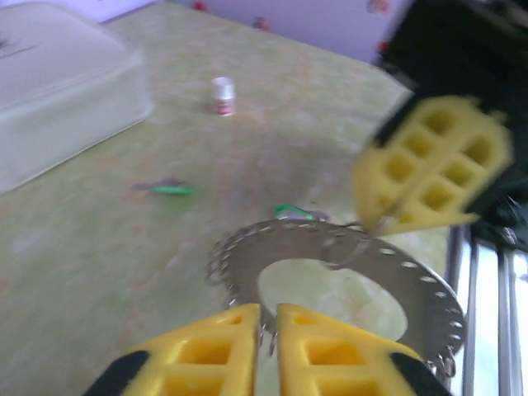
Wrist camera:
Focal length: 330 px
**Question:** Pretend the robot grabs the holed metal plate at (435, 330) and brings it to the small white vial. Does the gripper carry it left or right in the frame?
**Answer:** Left

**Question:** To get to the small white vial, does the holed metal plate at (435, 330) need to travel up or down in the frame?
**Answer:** Up

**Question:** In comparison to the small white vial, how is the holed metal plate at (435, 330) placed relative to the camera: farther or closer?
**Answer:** Closer

